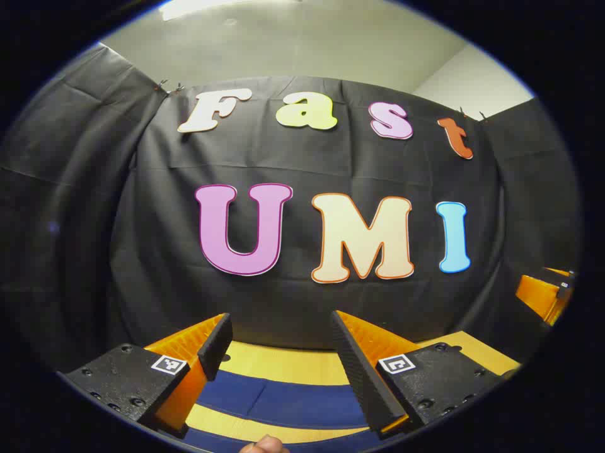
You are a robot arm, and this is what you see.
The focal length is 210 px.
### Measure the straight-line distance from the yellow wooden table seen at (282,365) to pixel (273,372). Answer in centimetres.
4

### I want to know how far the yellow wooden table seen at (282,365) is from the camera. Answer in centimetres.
36

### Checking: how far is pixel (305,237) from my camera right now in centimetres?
41

